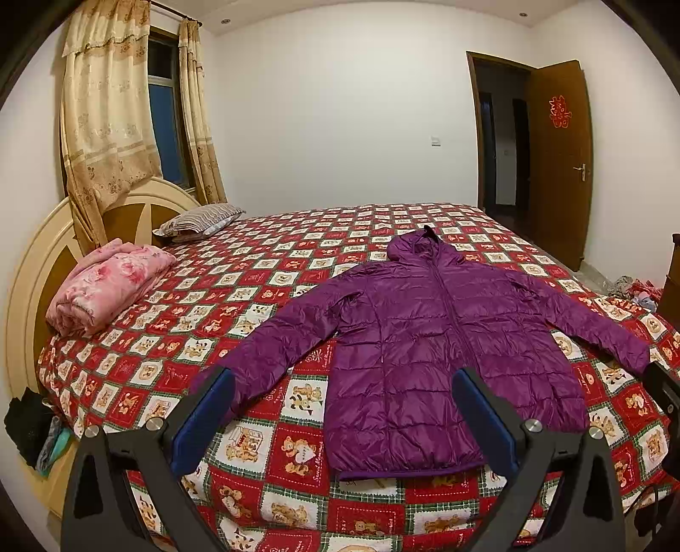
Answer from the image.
What is the Euclidean distance between the striped pillow at 200,221 and the spot at pixel 240,342, in cm? Reply in plain English. If something is missing from the image, reply "None".
Straight-line distance, the striped pillow at 200,221 to the spot at pixel 240,342: 115.7 cm.
Which one is less deep in the scene, the spot at pixel 287,161 or the bed at 298,514? Reply in plain English. If something is missing from the image, reply "None".
The spot at pixel 287,161 and the bed at 298,514 differ in depth, and the closer of them is the bed at 298,514.
